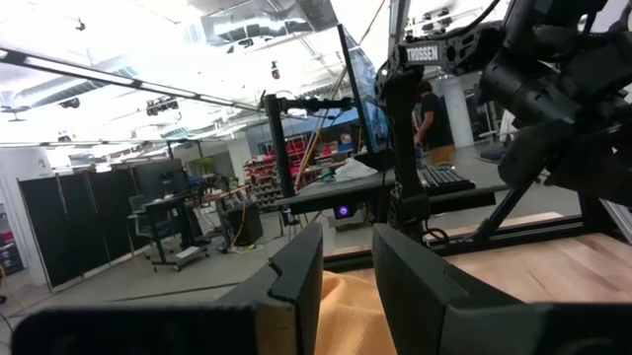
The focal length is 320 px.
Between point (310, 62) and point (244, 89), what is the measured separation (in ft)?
3.67

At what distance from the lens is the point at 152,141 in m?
5.15

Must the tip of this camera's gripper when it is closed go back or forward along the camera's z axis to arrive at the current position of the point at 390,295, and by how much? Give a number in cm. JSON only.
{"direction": "back", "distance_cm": 2.4}

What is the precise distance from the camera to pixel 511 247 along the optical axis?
71.1 cm

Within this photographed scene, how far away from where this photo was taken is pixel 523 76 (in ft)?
1.04

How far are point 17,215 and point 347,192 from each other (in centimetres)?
468.3

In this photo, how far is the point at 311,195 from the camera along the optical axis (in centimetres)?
121.8

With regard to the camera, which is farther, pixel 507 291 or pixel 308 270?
pixel 507 291

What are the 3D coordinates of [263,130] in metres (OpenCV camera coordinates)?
(-0.907, -0.815, 5.230)

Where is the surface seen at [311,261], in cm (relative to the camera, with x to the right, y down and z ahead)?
(-0.2, 1.9, 7.5)

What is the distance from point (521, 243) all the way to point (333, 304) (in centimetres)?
50.0

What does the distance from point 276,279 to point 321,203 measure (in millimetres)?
1147

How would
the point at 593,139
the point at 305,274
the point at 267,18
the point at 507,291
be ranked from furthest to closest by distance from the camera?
the point at 267,18, the point at 507,291, the point at 593,139, the point at 305,274

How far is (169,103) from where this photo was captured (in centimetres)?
499.3

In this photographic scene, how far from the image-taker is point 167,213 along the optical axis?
4.32m

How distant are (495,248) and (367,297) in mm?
382

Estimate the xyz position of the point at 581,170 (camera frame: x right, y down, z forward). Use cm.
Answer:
(22.7, -0.9, 27.3)

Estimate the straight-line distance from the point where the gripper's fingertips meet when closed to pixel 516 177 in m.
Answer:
0.25

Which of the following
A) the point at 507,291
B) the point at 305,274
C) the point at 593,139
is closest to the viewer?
the point at 305,274

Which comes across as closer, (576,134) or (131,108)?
(576,134)

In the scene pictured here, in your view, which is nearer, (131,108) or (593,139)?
(593,139)

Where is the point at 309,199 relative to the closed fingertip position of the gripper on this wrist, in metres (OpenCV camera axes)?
(-0.044, 0.054, 1.106)

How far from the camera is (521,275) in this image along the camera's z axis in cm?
59.0

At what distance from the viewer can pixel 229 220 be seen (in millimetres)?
4326

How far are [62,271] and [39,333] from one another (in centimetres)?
528.3

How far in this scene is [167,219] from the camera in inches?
170.30

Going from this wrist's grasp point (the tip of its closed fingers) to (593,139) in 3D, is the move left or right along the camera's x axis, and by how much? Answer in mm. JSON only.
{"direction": "right", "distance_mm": 213}
